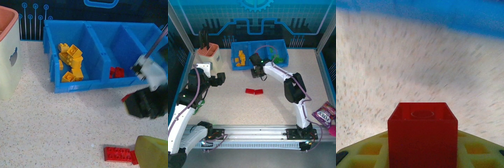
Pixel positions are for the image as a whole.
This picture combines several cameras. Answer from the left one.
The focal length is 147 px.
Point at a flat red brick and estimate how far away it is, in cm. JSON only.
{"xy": [117, 154], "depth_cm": 36.2}
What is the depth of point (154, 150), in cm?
7.4
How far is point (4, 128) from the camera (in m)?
0.372
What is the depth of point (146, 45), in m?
0.610
